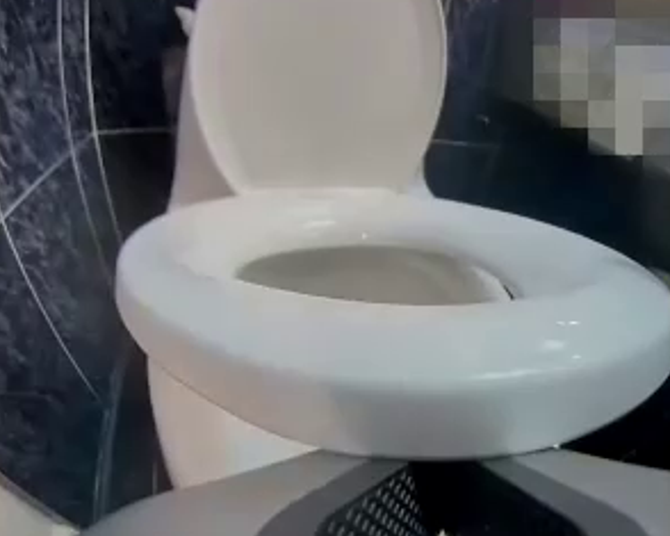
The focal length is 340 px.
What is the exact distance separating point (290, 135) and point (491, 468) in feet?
1.551

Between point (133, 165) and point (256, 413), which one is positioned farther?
point (133, 165)

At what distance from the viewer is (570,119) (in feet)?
1.503

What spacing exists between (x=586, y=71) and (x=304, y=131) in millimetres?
462

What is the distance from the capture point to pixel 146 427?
66.1 cm

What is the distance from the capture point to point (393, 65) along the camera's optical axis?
0.450m

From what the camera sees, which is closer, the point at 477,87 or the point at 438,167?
the point at 477,87

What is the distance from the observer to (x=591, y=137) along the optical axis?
42.1 centimetres

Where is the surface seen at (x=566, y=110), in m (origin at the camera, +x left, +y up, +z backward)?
(-0.383, 0.277, -0.464)

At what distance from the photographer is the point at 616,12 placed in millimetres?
325

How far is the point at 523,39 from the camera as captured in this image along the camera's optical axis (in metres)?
0.538

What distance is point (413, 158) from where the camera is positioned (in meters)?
0.509

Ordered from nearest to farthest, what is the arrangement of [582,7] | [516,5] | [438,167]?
[582,7], [516,5], [438,167]

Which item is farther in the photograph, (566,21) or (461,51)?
(461,51)

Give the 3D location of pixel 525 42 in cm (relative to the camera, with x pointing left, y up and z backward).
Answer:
(-35.3, 45.9, -53.2)

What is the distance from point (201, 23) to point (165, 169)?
0.397 m

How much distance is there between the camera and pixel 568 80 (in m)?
0.447

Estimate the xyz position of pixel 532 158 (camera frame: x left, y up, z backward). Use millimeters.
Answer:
(-548, 319, -838)

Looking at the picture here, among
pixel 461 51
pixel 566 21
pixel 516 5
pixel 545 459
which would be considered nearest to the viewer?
pixel 545 459

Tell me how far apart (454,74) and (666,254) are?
2.189ft

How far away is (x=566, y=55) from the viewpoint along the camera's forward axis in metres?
0.439

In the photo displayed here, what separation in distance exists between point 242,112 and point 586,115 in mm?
524

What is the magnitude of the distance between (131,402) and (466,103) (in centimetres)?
98.9
